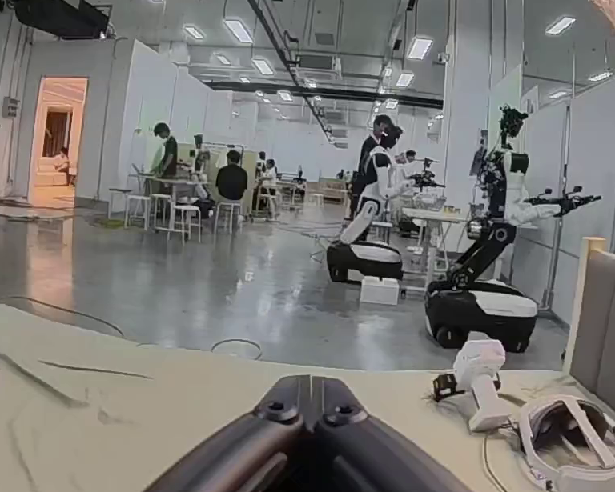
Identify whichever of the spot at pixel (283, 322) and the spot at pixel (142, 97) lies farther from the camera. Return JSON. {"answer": "spot at pixel (142, 97)"}
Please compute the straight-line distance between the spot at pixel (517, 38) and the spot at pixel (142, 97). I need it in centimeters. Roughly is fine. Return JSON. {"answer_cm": 602}
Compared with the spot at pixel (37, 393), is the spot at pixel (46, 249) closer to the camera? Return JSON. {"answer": false}
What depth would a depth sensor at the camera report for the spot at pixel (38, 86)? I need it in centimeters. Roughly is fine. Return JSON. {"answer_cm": 671}
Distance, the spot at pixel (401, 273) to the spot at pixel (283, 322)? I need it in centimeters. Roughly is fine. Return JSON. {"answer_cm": 147}
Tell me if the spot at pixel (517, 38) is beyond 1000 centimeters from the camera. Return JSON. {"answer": false}
